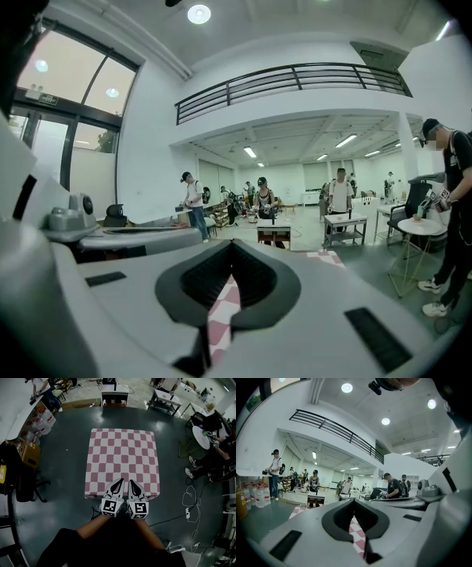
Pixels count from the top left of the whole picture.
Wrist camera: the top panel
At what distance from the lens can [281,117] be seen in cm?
192.5

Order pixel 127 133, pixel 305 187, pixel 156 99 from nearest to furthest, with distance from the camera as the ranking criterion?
pixel 127 133, pixel 156 99, pixel 305 187

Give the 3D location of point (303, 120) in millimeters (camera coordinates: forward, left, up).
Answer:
(2343, -1591, 1588)

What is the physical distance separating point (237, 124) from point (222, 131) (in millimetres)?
406

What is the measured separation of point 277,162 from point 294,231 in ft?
11.803

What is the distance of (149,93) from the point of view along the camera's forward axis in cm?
197.4

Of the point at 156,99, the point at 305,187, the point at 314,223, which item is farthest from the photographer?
the point at 305,187

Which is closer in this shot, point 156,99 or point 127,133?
point 127,133

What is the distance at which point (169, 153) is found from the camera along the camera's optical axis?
279.2cm

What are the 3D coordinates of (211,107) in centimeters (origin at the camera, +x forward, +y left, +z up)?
(247.8, 58.8, 194.2)

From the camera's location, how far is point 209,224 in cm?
330.9

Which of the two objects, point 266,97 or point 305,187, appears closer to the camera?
point 266,97

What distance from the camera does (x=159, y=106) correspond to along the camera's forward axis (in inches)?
91.73

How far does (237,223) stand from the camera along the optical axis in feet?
15.728

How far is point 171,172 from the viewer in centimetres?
284.8

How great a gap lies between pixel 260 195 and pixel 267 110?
1672 millimetres

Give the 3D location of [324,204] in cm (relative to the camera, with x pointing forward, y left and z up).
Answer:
(367.4, -312.3, -57.8)

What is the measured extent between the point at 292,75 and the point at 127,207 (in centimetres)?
426.5

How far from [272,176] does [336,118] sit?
4150 mm

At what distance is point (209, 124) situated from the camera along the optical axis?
7.467 feet

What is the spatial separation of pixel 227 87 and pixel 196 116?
1.063m

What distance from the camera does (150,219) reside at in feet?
5.781

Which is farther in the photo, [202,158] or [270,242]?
[202,158]
